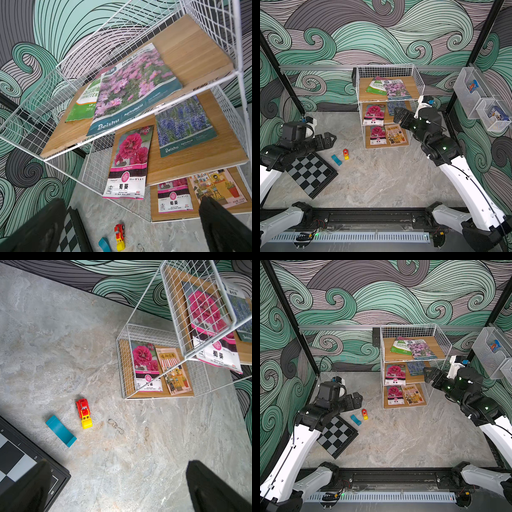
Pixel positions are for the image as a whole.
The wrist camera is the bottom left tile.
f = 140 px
Q: How far should the end effector advance along its axis to be level with the blue block at (60, 431)? Use a full sentence.
A: The along-axis distance from the fingertips to the blue block at (60, 431) works out to 19.8 cm.
Q: does the gripper need to shift left to line up with the blue block at (60, 431)
(Y/N)
A: Y.
Q: How far does the hand need to go straight ahead to be even with the bottom tier at (147, 367)? Use a full sentence.
A: Along where the gripper points, the separation between its tips and the bottom tier at (147, 367) is 41.9 cm.
Q: Distance from the jaw tips to the red-yellow toy vehicle at (83, 413) along the approach axis? Use a full sentence.
A: Looking down the gripper's axis, the fingertips are behind the red-yellow toy vehicle at (83, 413) by 23.5 cm.
Q: The gripper needs to line up with the red-yellow toy vehicle at (83, 413); what side-to-side move does that take? Use a full sentence.
A: To line the gripper up with the red-yellow toy vehicle at (83, 413), it needs to move 8.9 cm to the left.
